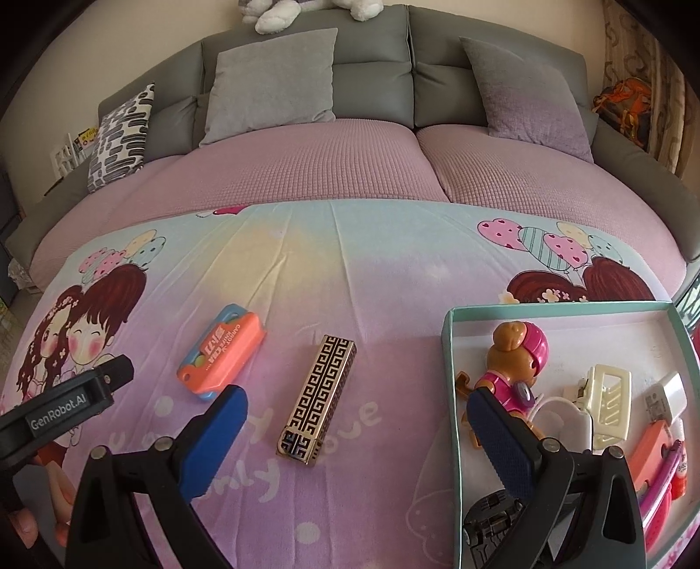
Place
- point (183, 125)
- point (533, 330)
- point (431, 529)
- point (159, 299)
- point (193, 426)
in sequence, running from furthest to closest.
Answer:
point (183, 125) > point (159, 299) > point (533, 330) > point (431, 529) > point (193, 426)

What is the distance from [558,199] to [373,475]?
0.466 meters

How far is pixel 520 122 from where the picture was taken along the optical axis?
0.482 meters

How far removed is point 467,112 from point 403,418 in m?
0.845

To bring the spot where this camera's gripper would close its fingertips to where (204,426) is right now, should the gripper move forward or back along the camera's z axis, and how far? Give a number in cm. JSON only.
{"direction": "back", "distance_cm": 5.6}

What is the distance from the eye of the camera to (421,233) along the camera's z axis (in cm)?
24.7

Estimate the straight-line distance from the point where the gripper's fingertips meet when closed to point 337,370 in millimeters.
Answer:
26

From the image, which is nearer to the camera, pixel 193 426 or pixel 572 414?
pixel 193 426

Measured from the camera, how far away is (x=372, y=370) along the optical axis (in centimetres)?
16.5

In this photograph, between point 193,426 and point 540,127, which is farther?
point 540,127

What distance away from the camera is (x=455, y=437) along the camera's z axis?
4.45 inches

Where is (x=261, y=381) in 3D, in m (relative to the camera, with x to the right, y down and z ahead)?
(-0.061, 0.047, 0.165)

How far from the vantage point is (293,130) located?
53.0 centimetres

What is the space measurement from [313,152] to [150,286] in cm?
35.2

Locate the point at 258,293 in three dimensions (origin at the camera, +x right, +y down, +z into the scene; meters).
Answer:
(-0.079, -0.013, 0.210)

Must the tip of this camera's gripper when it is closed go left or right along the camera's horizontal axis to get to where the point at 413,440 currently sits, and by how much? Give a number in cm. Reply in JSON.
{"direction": "right", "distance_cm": 3.2}

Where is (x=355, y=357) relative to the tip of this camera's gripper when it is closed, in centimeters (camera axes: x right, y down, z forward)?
(-0.1, -0.6, 4.2)

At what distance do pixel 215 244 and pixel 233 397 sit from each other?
0.709 feet

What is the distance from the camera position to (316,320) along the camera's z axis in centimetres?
19.1

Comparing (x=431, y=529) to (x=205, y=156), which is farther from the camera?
(x=205, y=156)

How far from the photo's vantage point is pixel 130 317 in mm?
198

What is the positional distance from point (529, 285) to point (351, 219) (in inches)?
7.23

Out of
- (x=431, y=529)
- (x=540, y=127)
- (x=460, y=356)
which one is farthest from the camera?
(x=540, y=127)

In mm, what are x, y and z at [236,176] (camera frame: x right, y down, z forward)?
(-203, -228, 390)

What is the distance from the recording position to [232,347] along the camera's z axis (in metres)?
0.159

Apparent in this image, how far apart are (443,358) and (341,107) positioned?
774 millimetres

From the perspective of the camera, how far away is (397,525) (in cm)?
10.6
